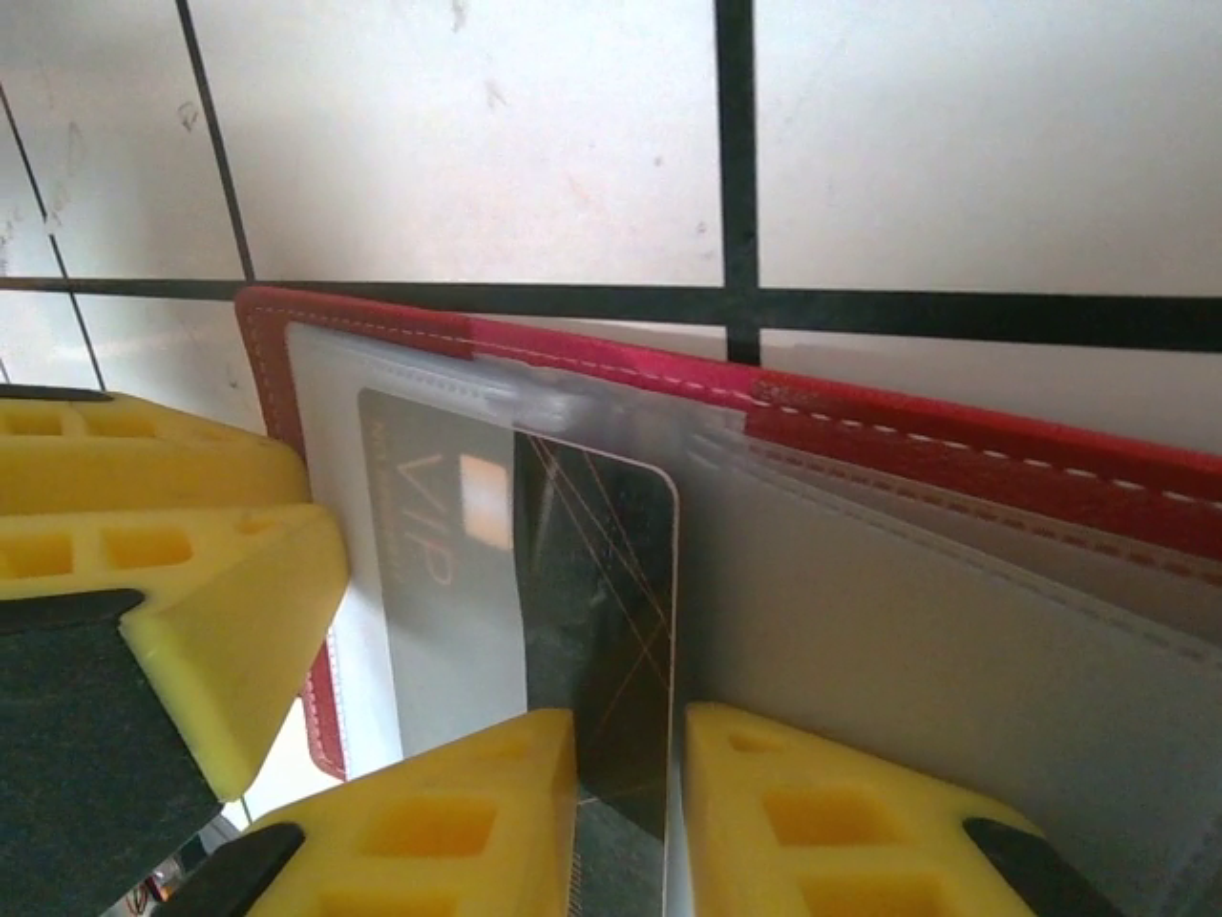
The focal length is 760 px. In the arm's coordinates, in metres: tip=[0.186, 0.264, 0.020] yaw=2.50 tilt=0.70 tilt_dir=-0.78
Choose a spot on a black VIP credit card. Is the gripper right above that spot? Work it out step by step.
Black VIP credit card: at (594, 610)
Going straight down, the gripper lands at: (627, 745)
Error right in the image ≈ -0.005 m
Error up in the image ≈ 0.018 m
Image right, in the arm's axes = (cos(yaw), sin(yaw)) = (cos(2.50), sin(2.50)) = (-0.801, 0.598)
Image up, in the arm's axes = (-sin(yaw), cos(yaw)) = (-0.598, -0.801)
Move = error right · image right + error up · image up = -0.005 · (-0.801, 0.598) + 0.018 · (-0.598, -0.801) = (-0.007, -0.017) m
Goal = tip + move = (0.186, 0.264) + (-0.007, -0.017) = (0.179, 0.247) m
Length of the move = √((-0.007)² + (-0.017)²) = 0.018 m
Lined up (within 0.02 m)? 0.018 < 0.02, so yes
